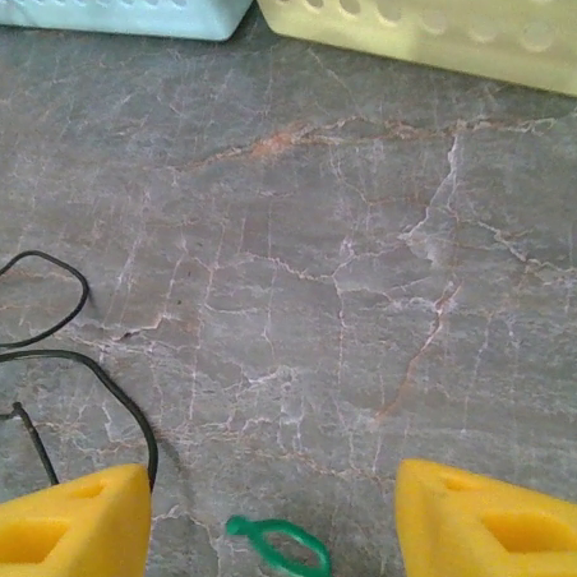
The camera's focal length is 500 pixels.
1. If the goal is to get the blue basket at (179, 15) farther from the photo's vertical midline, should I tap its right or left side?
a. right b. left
a
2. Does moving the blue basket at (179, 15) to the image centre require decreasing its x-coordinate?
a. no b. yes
a
